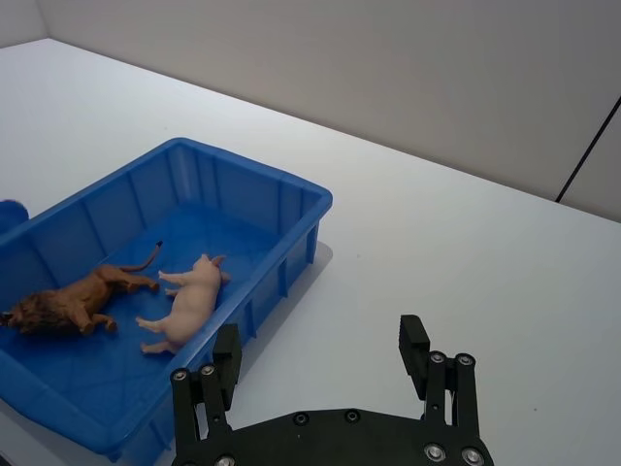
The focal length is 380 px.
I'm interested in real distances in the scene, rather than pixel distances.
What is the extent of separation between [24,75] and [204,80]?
0.297m

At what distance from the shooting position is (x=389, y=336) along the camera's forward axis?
0.311 metres

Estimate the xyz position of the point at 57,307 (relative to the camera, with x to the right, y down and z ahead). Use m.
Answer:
(-0.180, 0.053, 0.272)

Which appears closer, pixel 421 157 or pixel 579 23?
pixel 579 23

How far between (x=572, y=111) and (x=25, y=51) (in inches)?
35.21

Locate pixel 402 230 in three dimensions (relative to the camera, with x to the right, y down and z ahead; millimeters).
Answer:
(100, -3, 409)

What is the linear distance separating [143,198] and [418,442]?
1.086 ft

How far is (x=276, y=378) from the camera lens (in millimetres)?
278

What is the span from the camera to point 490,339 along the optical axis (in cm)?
31.5

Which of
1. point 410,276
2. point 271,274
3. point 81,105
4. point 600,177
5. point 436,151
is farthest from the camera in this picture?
point 81,105

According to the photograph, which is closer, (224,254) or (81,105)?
(224,254)

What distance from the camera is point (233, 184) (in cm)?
37.7

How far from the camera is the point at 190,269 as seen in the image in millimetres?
348

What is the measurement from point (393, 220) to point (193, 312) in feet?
0.777

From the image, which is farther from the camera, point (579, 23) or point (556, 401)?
point (579, 23)

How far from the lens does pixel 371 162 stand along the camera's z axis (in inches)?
19.95

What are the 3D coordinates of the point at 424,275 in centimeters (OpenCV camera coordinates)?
(11.0, 4.0, 36.3)

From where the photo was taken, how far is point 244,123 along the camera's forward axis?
56.3 cm

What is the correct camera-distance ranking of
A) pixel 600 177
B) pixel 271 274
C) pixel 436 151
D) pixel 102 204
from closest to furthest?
pixel 271 274
pixel 102 204
pixel 600 177
pixel 436 151

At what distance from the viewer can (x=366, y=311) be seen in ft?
1.075

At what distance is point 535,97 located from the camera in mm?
425

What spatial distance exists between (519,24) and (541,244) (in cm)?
23.2

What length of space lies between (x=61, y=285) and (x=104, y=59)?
22.42 inches
